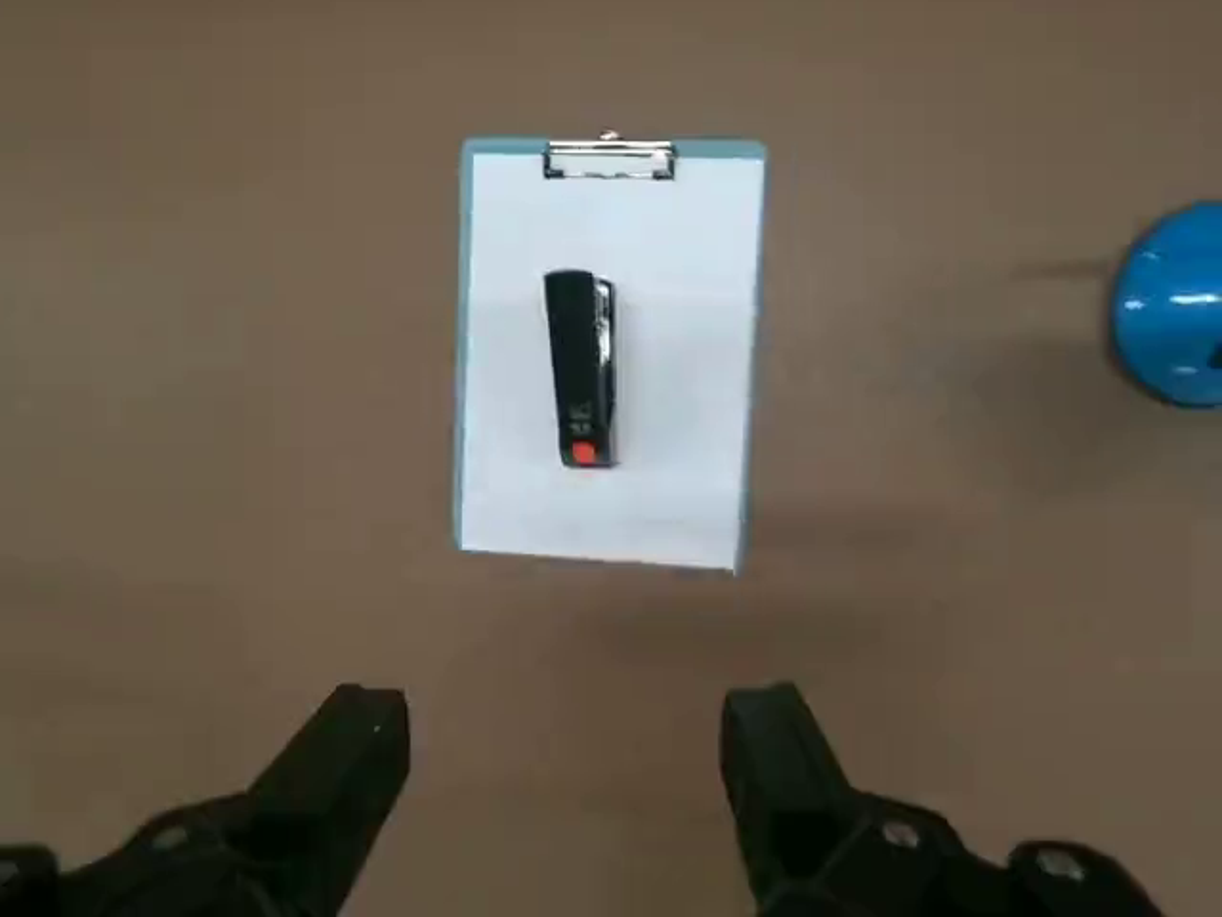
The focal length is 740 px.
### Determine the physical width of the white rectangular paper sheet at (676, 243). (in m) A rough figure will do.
0.22 meters

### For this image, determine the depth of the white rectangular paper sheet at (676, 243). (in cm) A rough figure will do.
53 centimeters

